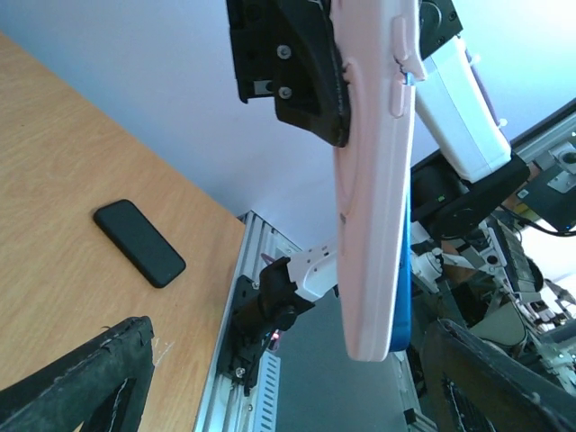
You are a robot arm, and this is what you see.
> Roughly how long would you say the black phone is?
0.148 m
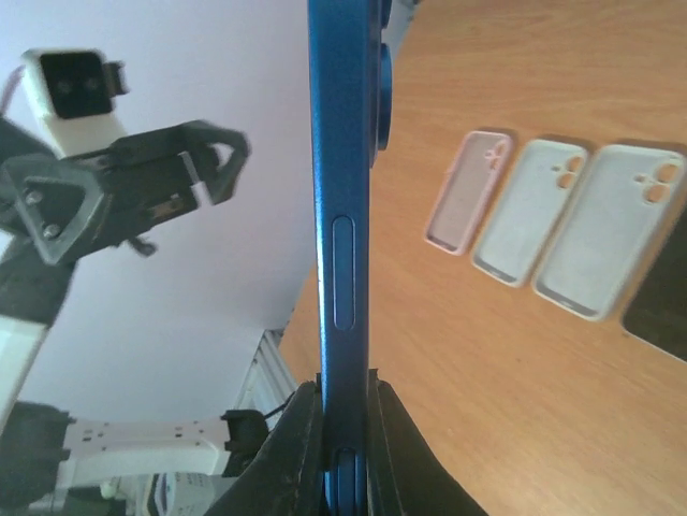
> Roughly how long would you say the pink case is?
0.153 m
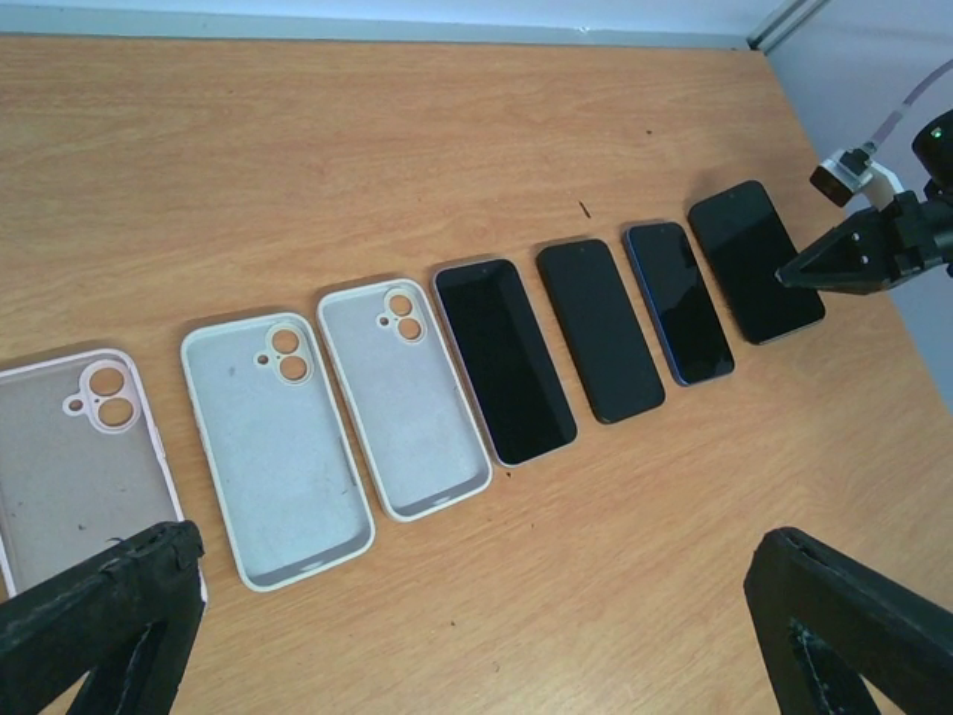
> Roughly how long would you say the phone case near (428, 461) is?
0.152 m
